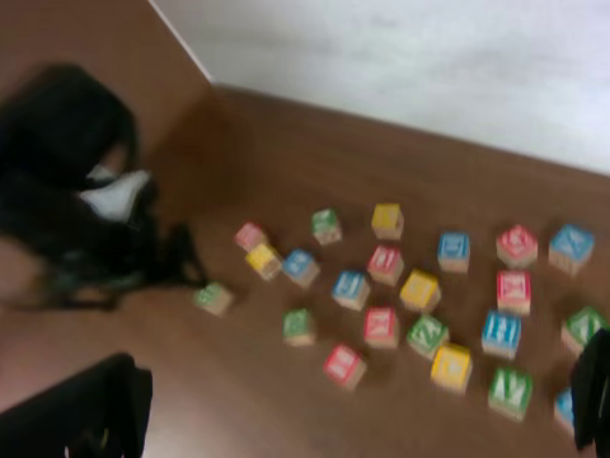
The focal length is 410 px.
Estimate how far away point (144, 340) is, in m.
0.59
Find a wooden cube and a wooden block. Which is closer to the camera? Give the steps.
Wooden cube: pixel (386, 265), depth ≈ 48.3 cm
Wooden block: pixel (345, 368), depth ≈ 42.9 cm
Compare the depths: 42.9 < 48.3
Closer to the camera: wooden block
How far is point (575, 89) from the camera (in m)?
0.41
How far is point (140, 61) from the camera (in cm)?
82.6
